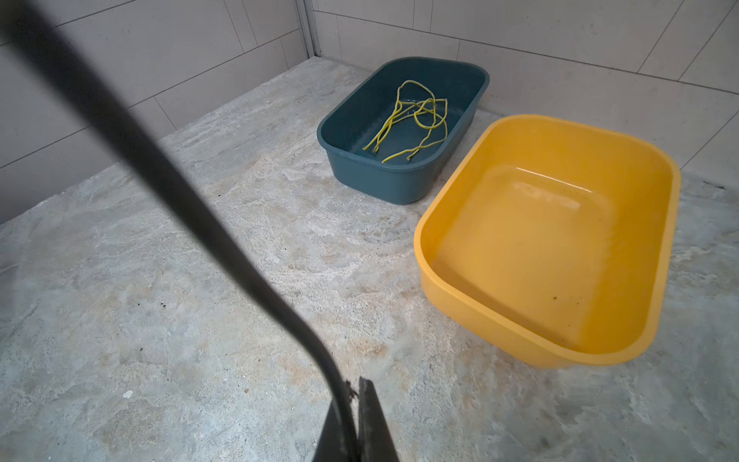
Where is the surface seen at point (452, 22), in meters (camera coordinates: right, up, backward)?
(0.156, 0.344, -0.421)

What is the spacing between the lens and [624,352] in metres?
0.156

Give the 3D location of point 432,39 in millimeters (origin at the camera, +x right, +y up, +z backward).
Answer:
(136, 346, -459)

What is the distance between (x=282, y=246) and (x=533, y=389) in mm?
281

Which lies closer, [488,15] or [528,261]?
[528,261]

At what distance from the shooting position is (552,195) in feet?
1.005

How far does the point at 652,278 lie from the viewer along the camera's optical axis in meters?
0.182

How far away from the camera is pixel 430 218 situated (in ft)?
0.776

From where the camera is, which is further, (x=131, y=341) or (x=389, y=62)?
(x=389, y=62)

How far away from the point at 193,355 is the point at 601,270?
1.323 feet

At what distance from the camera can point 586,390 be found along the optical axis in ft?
0.668

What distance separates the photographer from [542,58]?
14.40 inches

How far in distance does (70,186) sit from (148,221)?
286 millimetres

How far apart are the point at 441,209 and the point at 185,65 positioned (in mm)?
605

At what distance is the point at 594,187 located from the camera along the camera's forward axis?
0.293 meters

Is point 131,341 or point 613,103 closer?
point 131,341

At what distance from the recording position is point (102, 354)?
27.2cm

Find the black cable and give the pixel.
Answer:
[160, 168]
